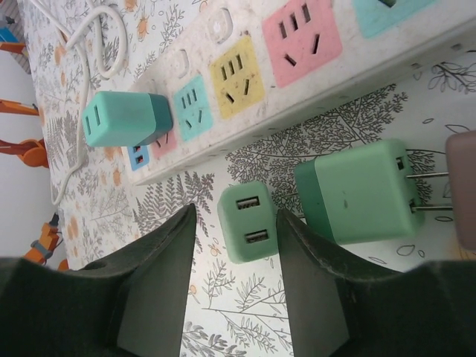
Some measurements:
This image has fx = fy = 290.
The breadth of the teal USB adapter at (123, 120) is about 58 millimetres.
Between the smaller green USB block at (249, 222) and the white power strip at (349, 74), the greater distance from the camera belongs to the smaller green USB block.
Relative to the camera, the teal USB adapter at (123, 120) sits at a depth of 176 millimetres.
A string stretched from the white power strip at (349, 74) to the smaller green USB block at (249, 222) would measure 84 millimetres.
